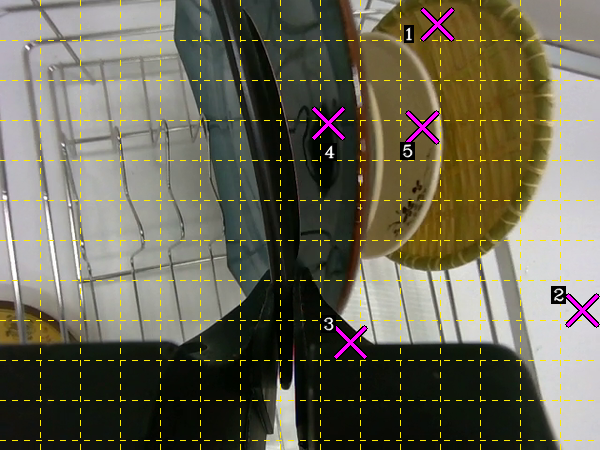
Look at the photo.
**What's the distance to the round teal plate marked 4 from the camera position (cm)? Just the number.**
12.2

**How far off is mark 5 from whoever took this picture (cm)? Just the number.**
19.6

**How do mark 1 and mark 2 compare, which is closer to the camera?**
mark 1

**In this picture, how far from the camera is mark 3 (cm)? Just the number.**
7.8

